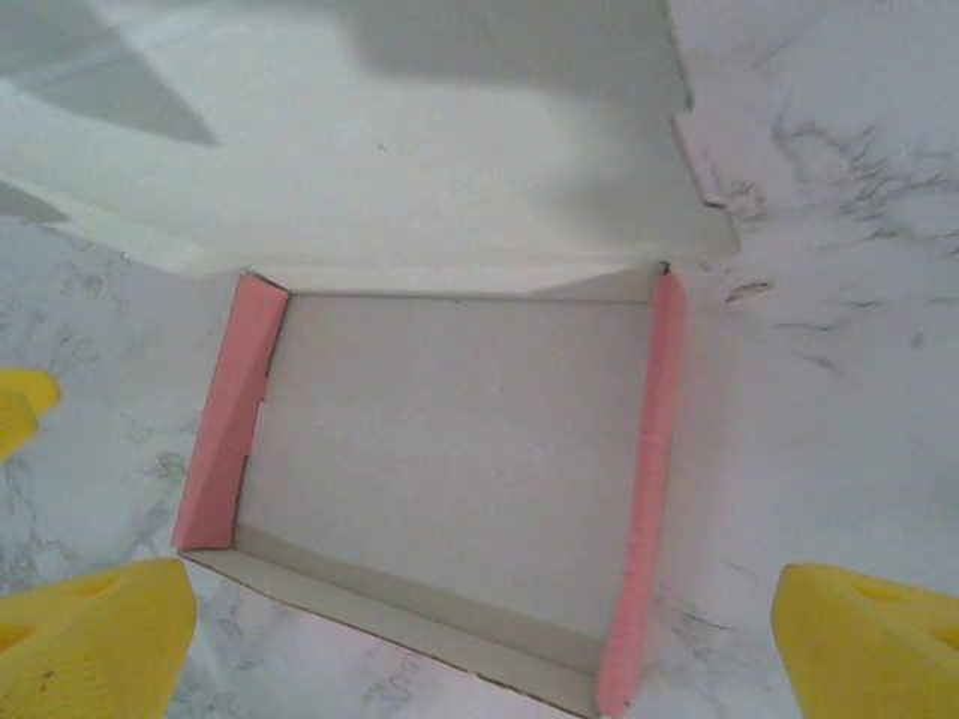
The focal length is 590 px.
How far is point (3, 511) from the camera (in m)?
0.384
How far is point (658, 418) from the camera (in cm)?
17.8
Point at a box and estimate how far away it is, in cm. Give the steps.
Location: (427, 478)
Endpoints: (379, 635), (460, 300)
Apparent size = sqrt((460 - 379)^2 + (635 - 300)^2) = 345 px
Actual size ≈ 13.5 cm
Distance from the camera = focal length * actual size / apparent size = 590 * 13.5 / 345 = 23.1 cm
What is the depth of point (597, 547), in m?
0.198
